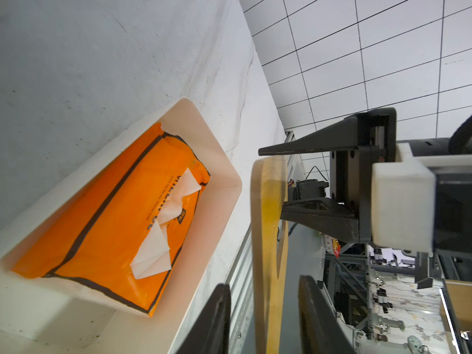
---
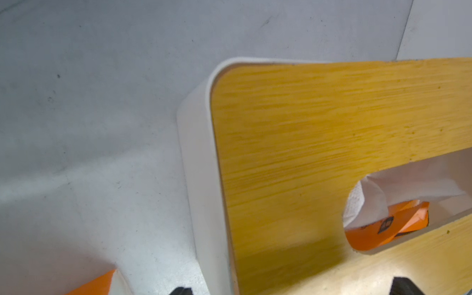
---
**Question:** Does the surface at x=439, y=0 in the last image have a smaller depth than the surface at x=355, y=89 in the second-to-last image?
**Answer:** Yep.

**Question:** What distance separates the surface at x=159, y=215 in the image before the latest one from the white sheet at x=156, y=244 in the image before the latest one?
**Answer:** Around 0.9 inches.

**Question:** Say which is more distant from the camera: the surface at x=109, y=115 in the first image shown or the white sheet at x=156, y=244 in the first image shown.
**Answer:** The surface at x=109, y=115 in the first image shown.

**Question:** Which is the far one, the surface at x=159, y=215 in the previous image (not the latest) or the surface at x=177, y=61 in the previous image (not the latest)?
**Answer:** The surface at x=177, y=61 in the previous image (not the latest).

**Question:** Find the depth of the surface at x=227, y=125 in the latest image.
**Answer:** Around 3.0 inches.

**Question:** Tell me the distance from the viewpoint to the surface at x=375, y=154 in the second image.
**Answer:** Around 3.5 inches.

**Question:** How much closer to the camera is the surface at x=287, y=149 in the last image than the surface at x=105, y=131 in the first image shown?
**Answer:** 6.0 inches.

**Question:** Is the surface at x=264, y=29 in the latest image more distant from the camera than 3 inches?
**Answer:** Yep.

